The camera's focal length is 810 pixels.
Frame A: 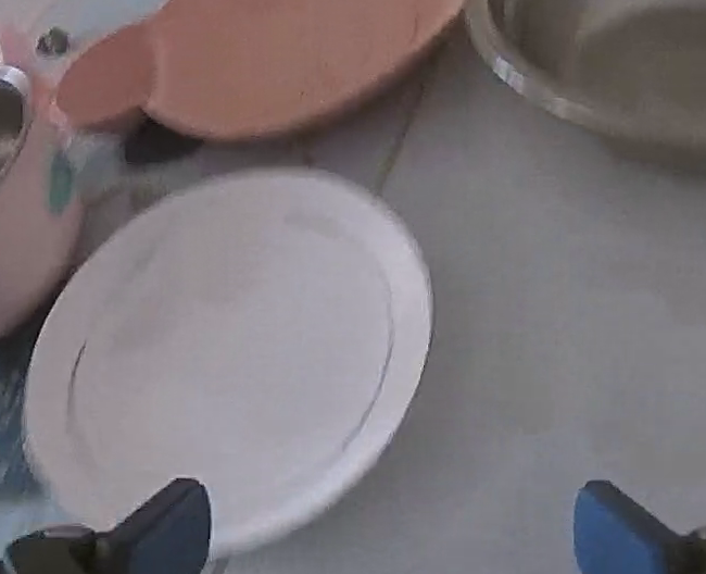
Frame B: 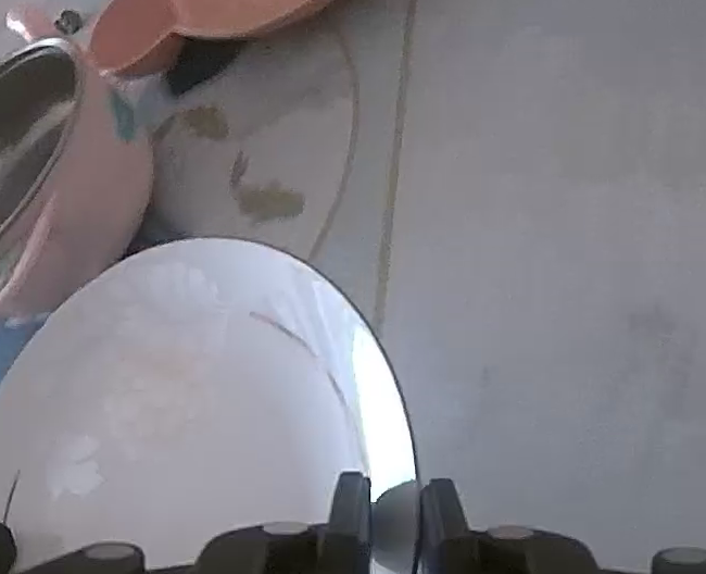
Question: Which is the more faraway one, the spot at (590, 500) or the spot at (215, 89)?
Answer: the spot at (215, 89)

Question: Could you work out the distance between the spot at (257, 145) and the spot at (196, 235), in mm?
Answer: 48 millimeters

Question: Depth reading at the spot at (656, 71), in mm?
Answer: 273 millimeters

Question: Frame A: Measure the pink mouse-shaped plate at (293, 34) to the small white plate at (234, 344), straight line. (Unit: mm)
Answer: 178 millimeters

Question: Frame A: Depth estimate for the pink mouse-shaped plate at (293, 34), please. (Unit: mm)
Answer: 394 millimeters

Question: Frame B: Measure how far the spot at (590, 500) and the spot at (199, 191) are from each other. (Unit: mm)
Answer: 220 millimeters

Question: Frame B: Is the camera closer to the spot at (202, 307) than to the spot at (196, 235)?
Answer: yep

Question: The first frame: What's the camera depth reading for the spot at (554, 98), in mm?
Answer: 250 millimeters

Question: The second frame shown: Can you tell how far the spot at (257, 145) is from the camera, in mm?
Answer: 353 millimeters

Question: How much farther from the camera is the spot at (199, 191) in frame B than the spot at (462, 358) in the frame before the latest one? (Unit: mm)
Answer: 92 millimeters

